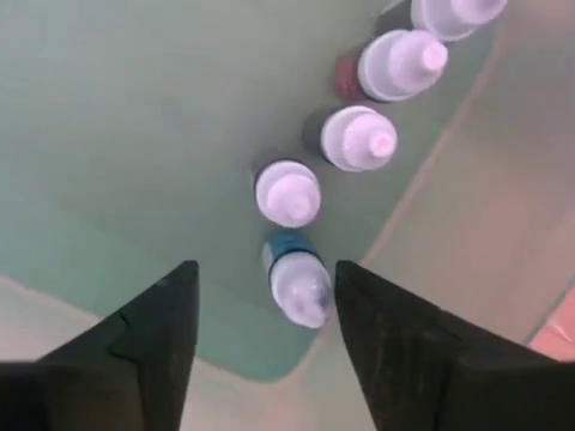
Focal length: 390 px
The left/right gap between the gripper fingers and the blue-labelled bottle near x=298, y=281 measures 0.006 metres to the right.
